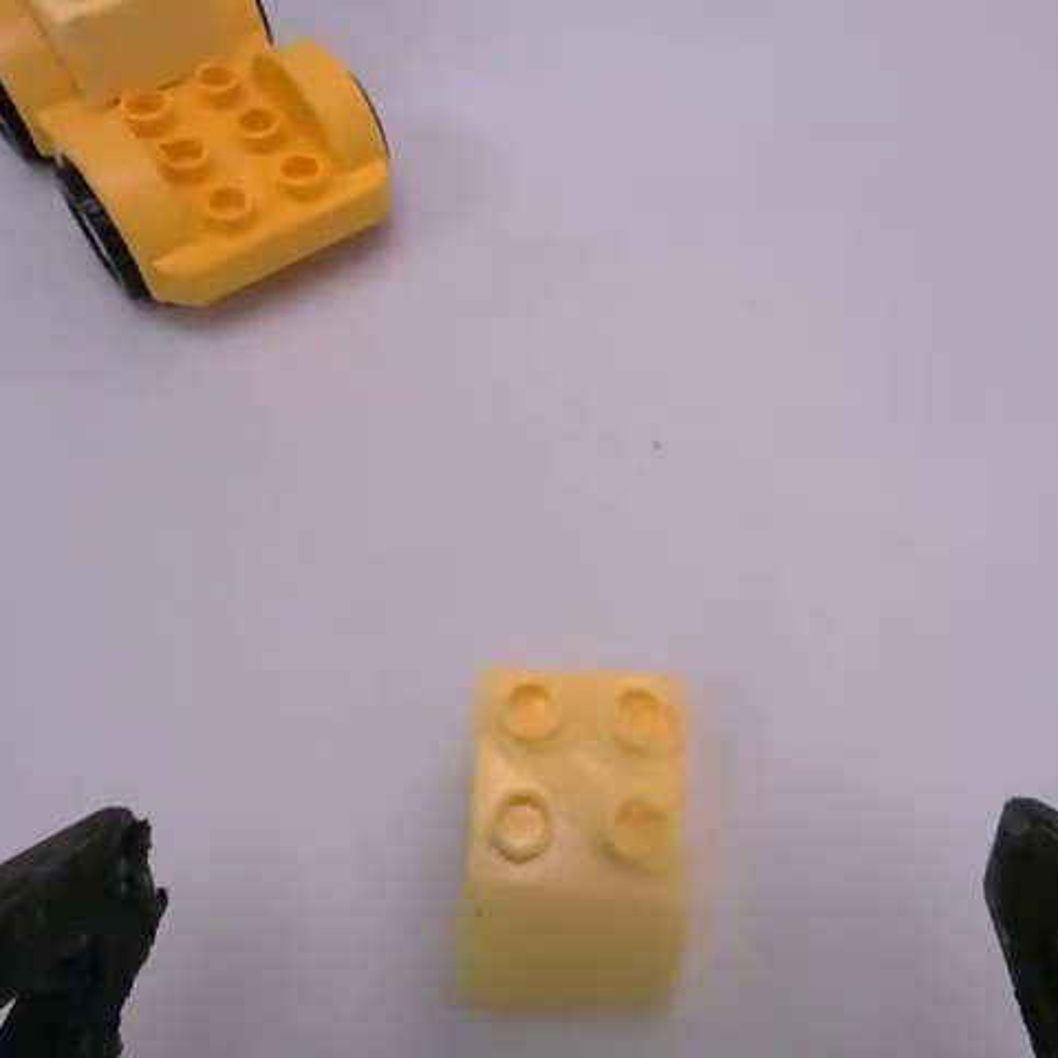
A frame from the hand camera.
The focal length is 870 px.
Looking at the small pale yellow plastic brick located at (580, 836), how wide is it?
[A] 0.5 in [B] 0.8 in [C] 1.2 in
C
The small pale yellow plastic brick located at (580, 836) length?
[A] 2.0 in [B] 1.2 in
A
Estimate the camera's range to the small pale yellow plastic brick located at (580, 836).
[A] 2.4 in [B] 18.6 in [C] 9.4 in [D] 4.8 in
D
